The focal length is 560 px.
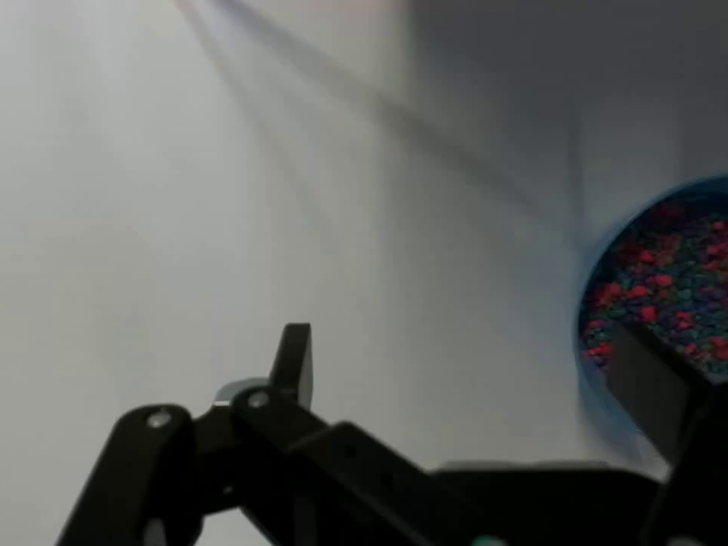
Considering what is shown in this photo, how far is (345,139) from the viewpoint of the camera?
0.360 m

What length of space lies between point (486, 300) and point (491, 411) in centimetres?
8.9

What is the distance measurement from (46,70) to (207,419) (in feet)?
1.057

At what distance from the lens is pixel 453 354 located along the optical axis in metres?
0.406

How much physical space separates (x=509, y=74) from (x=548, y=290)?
0.487 feet

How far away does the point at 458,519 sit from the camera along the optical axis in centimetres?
7.3

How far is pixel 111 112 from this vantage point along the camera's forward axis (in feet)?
1.158

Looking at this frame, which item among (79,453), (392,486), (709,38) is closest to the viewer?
(392,486)

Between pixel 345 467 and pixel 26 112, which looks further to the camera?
pixel 26 112

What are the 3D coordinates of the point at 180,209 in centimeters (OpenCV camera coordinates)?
(-12.3, -4.2, 37.2)

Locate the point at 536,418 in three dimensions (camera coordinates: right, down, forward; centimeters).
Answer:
(13.1, 11.1, 42.3)

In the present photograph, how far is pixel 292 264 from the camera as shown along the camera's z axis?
15.11 inches

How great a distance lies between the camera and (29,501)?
0.437 metres

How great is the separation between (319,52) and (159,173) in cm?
13.0

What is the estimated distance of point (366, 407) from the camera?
41.7cm

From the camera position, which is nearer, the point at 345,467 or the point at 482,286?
the point at 345,467

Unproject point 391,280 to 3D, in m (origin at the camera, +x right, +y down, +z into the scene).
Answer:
(0.019, 0.006, 0.389)

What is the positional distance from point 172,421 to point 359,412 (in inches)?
12.76

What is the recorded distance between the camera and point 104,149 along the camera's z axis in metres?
0.359

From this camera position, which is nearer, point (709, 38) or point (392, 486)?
point (392, 486)

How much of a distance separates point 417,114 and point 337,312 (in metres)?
0.145

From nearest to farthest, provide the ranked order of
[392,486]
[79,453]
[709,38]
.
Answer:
[392,486]
[709,38]
[79,453]

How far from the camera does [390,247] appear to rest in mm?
381
